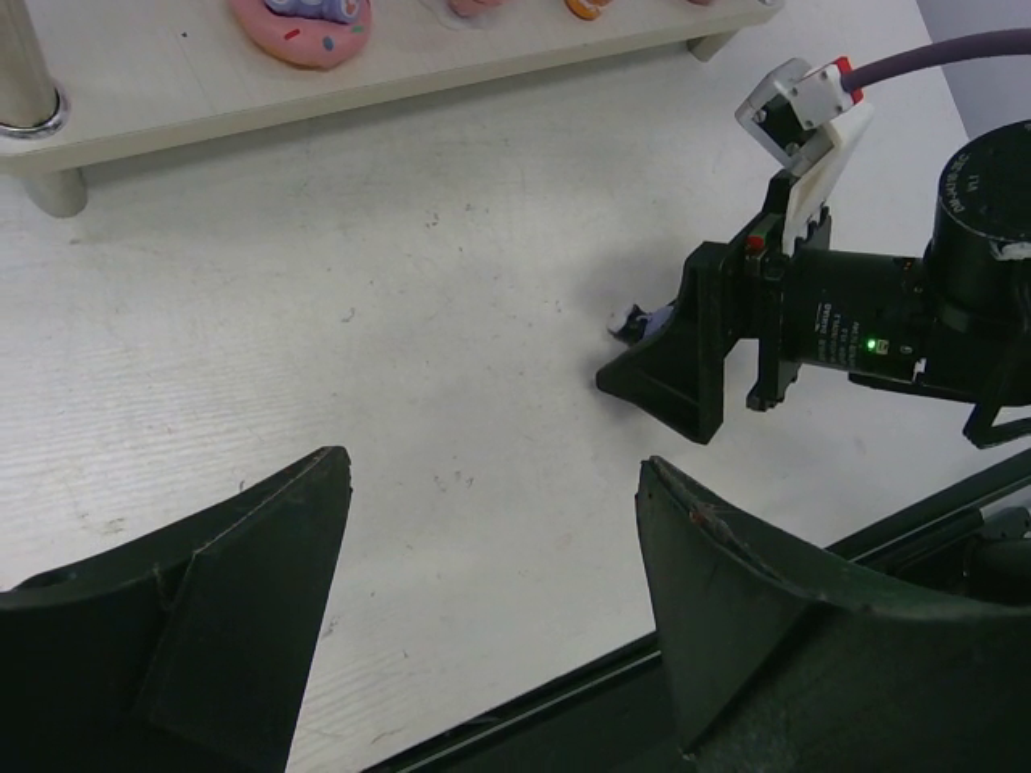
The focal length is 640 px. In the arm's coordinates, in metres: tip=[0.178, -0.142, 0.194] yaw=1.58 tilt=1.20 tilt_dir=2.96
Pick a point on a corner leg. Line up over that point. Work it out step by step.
Corner leg: at (55, 192)
Going straight down, the gripper lands at: (341, 516)
Offset right in the picture: about -0.137 m
Offset up in the picture: about 0.128 m
Picture right, in the arm's axes = (cos(yaw), sin(yaw)) = (cos(1.58), sin(1.58)) = (-0.009, 1.000)
Picture up, in the arm's axes = (-sin(yaw), cos(yaw)) = (-1.000, -0.009)
Move = offset right * picture right + offset up * picture up = -0.137 * (-0.009, 1.000) + 0.128 * (-1.000, -0.009) = (-0.127, -0.138) m
Target = tip + move = (0.178, -0.142) + (-0.127, -0.138) = (0.051, -0.280) m
Distance to move = sqrt((-0.127)^2 + (-0.138)^2) = 0.188 m
Already lined up (within 0.02 m)? 0.188 >= 0.02, so no
